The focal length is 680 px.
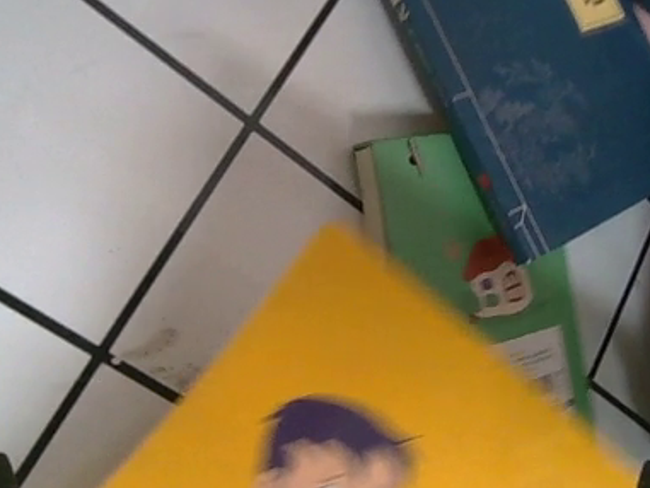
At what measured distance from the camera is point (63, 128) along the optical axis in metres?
0.226

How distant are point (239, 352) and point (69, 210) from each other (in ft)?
0.298

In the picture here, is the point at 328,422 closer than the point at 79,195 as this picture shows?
Yes

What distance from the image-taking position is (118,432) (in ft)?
0.747

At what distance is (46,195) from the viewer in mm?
223

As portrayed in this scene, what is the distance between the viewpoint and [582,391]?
0.302 metres

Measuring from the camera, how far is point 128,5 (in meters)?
0.238

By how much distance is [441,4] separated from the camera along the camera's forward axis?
0.272 meters

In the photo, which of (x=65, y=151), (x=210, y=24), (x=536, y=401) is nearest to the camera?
(x=536, y=401)

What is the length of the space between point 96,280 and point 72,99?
62 millimetres

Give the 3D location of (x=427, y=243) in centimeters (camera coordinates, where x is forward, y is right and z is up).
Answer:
(27.0, 4.1, 0.0)

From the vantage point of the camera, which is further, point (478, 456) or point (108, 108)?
point (108, 108)

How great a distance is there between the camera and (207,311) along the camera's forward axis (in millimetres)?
243

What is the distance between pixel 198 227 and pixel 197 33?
7.2 centimetres

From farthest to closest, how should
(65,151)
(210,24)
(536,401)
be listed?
(210,24) > (65,151) > (536,401)

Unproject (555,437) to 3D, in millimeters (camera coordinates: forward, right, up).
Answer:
(166, 57, -48)

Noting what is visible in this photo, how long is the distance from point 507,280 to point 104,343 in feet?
0.531

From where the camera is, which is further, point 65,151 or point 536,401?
point 65,151

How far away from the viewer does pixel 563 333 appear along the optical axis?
0.298 meters

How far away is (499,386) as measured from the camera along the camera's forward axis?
0.168m

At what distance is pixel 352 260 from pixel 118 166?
0.339 feet

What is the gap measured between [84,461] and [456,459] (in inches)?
4.99

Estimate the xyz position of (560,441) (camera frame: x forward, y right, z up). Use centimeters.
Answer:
(16.5, 5.8, -4.8)
